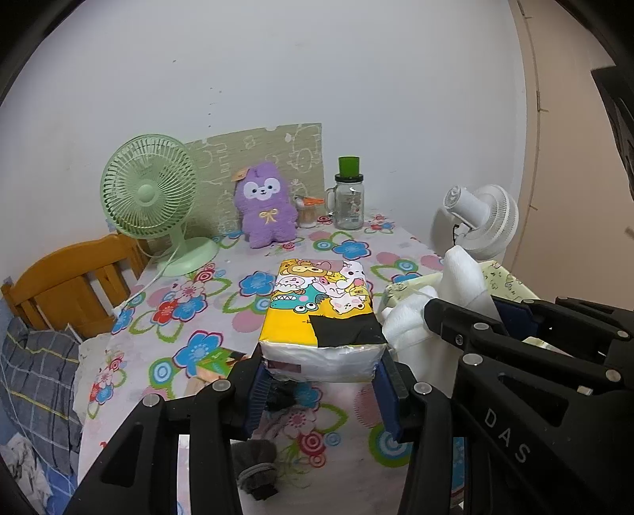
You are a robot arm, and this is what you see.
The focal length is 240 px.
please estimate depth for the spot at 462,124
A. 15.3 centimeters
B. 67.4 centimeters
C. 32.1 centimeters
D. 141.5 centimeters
B. 67.4 centimeters
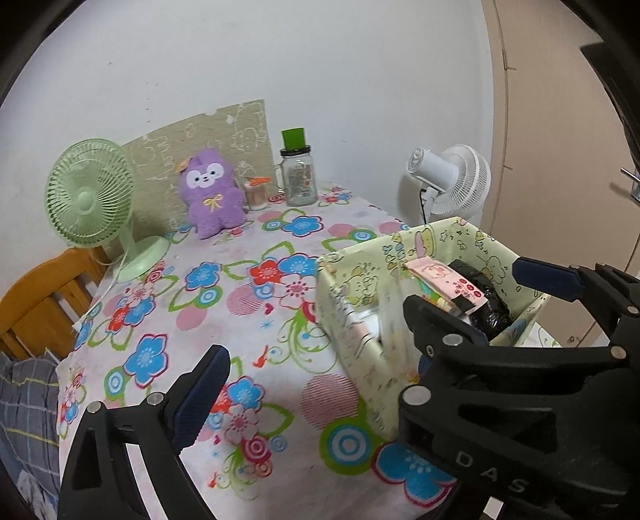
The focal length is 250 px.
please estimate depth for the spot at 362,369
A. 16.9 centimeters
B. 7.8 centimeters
A. 16.9 centimeters
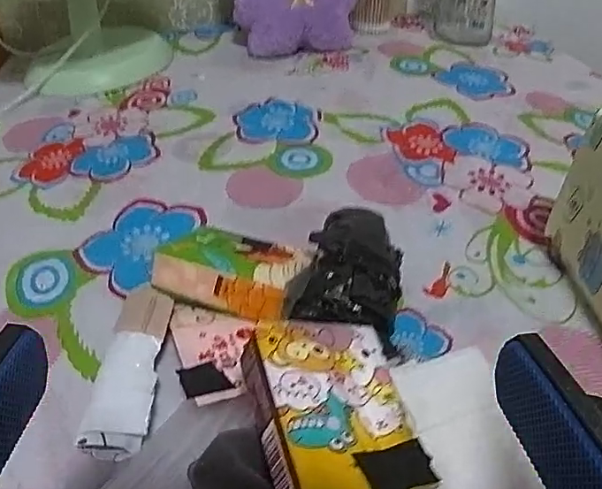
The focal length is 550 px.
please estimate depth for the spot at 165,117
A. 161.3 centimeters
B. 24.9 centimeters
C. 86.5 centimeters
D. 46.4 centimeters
D. 46.4 centimeters
